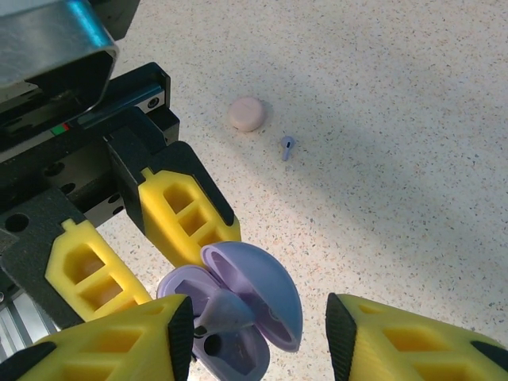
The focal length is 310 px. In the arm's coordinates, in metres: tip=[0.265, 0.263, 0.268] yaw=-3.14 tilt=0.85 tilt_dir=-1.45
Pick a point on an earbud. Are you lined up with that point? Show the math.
Earbud: pixel (226, 312)
Where the gripper would land if it went straight down: (262, 309)
Gap right in the image ~ -0.014 m
Gap up in the image ~ 0.000 m
Image right, in the arm's axes = (cos(yaw), sin(yaw)) = (cos(-3.14), sin(-3.14)) = (-1.000, -0.002)
Image up, in the arm's axes = (-sin(yaw), cos(yaw)) = (0.002, -1.000)
Move = gap right * image right + gap up * image up = -0.014 * (-1.000, -0.002) + 0.000 * (0.002, -1.000) = (0.014, 0.000) m
Goal = tip + move = (0.265, 0.263) + (0.014, 0.000) = (0.279, 0.263) m
Distance to move = sqrt(0.014**2 + 0.000**2) = 0.014 m
Lined up (within 0.02 m)? 0.014 < 0.02, so yes
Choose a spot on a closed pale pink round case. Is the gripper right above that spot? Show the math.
Closed pale pink round case: pixel (246, 113)
Where the gripper would land if it went straight down: (262, 309)
Gap right in the image ~ -0.046 m
Gap up in the image ~ 0.247 m
Image right, in the arm's axes = (cos(yaw), sin(yaw)) = (cos(-3.14), sin(-3.14)) = (-1.000, -0.002)
Image up, in the arm's axes = (-sin(yaw), cos(yaw)) = (0.002, -1.000)
Move = gap right * image right + gap up * image up = -0.046 * (-1.000, -0.002) + 0.247 * (0.002, -1.000) = (0.046, -0.247) m
Goal = tip + move = (0.265, 0.263) + (0.046, -0.247) = (0.311, 0.016) m
Distance to move = sqrt(0.046**2 + (-0.247)**2) = 0.251 m
Lined up (within 0.02 m)? 0.251 >= 0.02, so no
